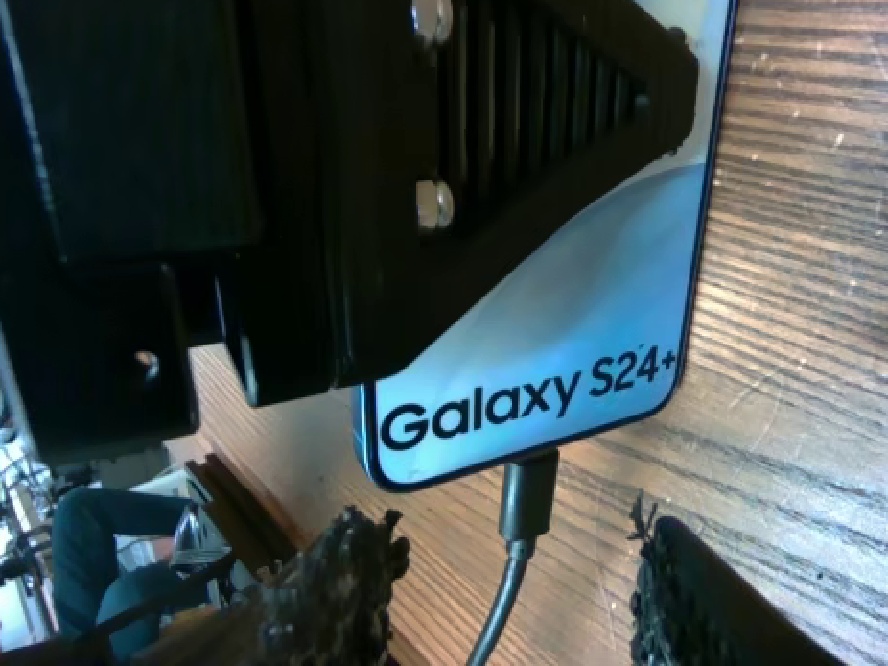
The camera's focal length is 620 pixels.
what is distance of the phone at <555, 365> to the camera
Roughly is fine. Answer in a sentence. The distance from the camera to the phone at <555, 365> is 125mm.
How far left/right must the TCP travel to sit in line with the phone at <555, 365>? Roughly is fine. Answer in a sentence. The off-center distance of the phone at <555, 365> from the gripper centerline is 7mm to the right.
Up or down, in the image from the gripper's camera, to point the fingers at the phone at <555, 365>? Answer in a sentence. In the camera picture, the vertical way to aim at the phone at <555, 365> is up.
